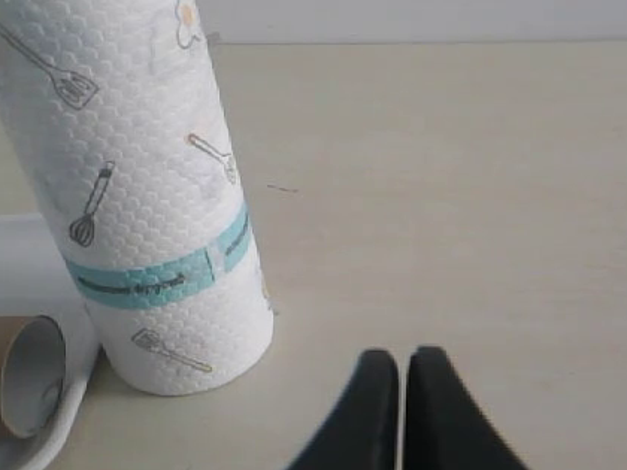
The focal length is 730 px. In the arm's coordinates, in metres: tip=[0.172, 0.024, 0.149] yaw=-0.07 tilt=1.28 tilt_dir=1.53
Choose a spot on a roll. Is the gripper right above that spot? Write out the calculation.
Roll: at (114, 130)
Spot straight below the gripper: below the picture
Error right in the picture ≈ -0.105 m
Error up in the picture ≈ 0.150 m
Picture right, in the arm's axes = (cos(yaw), sin(yaw)) = (cos(-0.07), sin(-0.07)) = (0.998, -0.070)
Picture up, in the arm's axes = (-sin(yaw), cos(yaw)) = (0.070, 0.998)
Move = error right × picture right + error up × picture up = -0.105 × (0.998, -0.070) + 0.150 × (0.070, 0.998) = (-0.094, 0.157) m
Target = tip + move = (0.172, 0.024) + (-0.094, 0.157) = (0.078, 0.181) m
Distance to move = √((-0.094)² + 0.157²) = 0.183 m
Lined up (within 0.02 m)? 0.183 ≥ 0.02, so no
